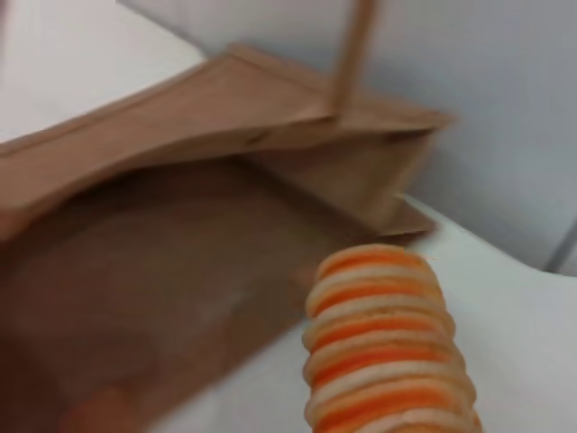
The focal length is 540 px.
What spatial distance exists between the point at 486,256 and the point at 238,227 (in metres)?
0.175

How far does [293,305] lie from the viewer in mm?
341

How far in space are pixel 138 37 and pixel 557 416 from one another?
1.602 feet

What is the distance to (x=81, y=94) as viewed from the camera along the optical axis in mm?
475

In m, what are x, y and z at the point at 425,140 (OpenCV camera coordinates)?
(0.099, -0.058, 0.411)

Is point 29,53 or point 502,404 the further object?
point 29,53

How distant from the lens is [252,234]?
0.378m

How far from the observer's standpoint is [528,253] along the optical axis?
416 millimetres

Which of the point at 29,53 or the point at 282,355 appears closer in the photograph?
the point at 282,355

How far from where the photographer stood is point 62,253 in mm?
354

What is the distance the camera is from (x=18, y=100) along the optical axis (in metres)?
0.461

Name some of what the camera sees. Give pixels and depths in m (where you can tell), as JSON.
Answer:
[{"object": "bread", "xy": [384, 338]}, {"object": "bag", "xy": [162, 270], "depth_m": 0.352}, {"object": "handle", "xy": [354, 54]}]

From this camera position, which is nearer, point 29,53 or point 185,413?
point 185,413

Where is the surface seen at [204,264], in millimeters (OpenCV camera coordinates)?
(-59, 31, 357)

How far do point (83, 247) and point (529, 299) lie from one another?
295mm

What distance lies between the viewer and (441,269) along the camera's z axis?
373 mm

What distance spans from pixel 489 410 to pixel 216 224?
207mm

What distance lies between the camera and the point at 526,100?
0.345 meters
